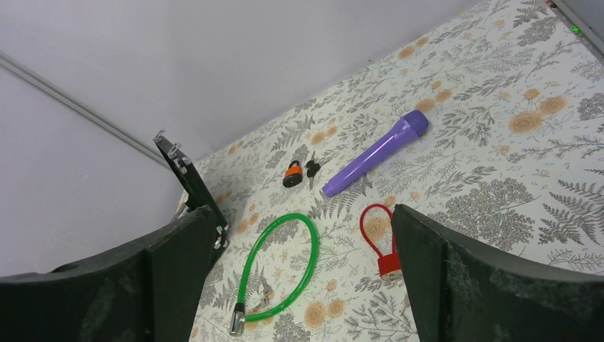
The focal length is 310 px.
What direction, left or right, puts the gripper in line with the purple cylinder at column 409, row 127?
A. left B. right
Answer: B
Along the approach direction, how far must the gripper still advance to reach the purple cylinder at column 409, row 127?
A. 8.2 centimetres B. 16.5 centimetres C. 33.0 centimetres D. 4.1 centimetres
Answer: C
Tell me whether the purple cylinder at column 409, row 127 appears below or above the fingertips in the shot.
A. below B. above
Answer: B
